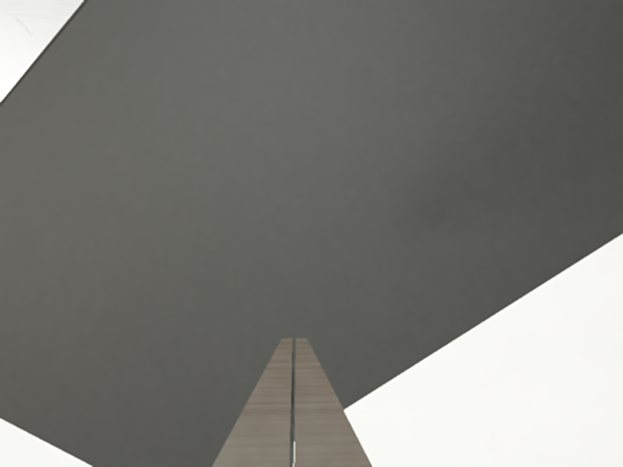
Operator: From the camera, how far is the box @ (285, 199)? A rough figure will do.
Robot: around 13 centimetres
Operator: So is pixel (166, 271) further from the camera than 20 centimetres, would you say? True or false?
Robot: false
Operator: does the camera sit more than 25 centimetres from pixel (313, 32)
True or false?
Robot: false
Operator: How far is pixel (476, 92) from where the picture was taken? A rough figure will do.
Robot: around 11 centimetres
Operator: Please determine whether pixel (212, 313) is closer to the camera than pixel (561, 15). True or false?
Robot: false
Operator: Which one's nearer, pixel (154, 53) or pixel (390, 287)?
Robot: pixel (154, 53)
